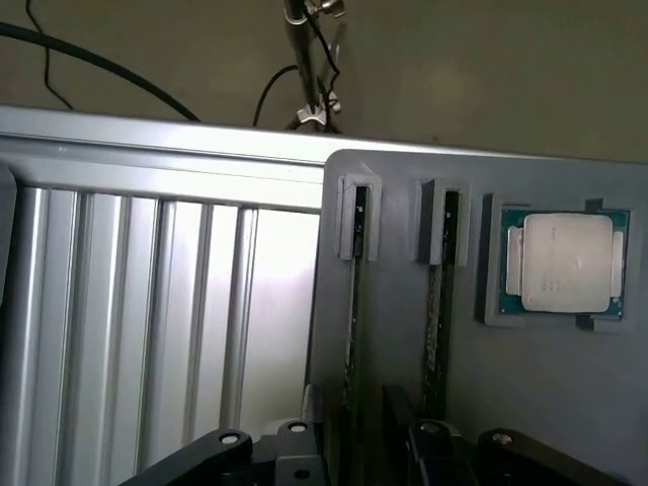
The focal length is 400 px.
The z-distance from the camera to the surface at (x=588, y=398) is 18cm.
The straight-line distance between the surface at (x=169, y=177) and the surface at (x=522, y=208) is 16cm.
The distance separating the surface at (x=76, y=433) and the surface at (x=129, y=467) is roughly 3cm.
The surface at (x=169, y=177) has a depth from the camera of 19cm.
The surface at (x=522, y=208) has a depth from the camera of 17cm.
